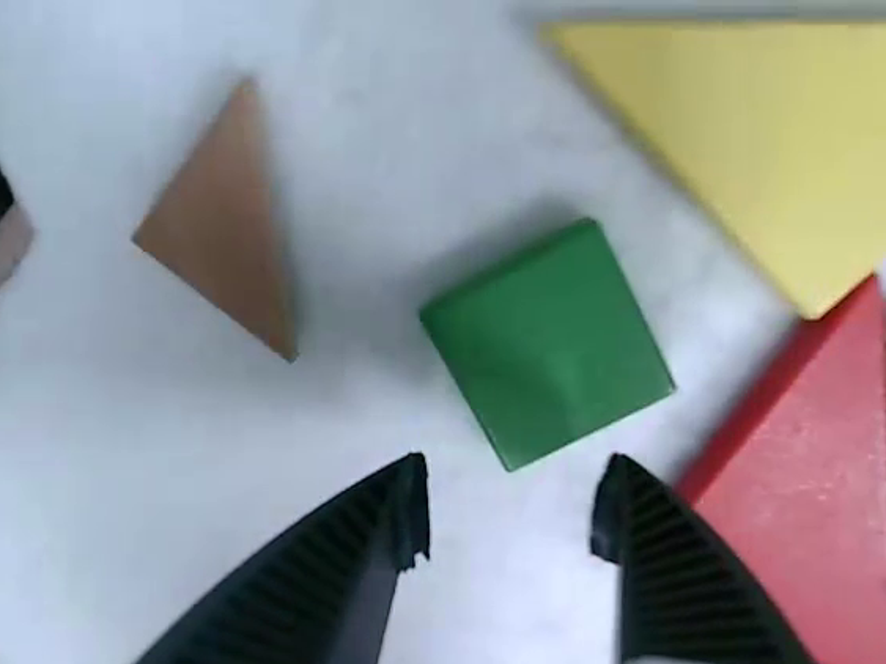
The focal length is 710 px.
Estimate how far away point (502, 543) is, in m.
0.148
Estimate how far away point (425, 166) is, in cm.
12.4
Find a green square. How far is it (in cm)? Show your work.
Position in the image: (548, 345)
Edge pixels: (458, 388), (636, 301)
Size in pixels = √((636 - 458)² + (388 - 301)²) = 198 px
Actual size ≈ 3.6 cm
Distance = focal length × actual size / size in pixels = 710 × 3.6 / 198 = 12.9 cm
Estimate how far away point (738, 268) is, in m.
0.132
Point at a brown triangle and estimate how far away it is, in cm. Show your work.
Position in the image: (227, 221)
Edge pixels: (134, 241), (274, 218)
Size in pixels = √((274 - 134)² + (241 - 218)²) = 142 px
Actual size ≈ 2.3 cm
Distance = focal length × actual size / size in pixels = 710 × 2.3 / 142 = 11.5 cm
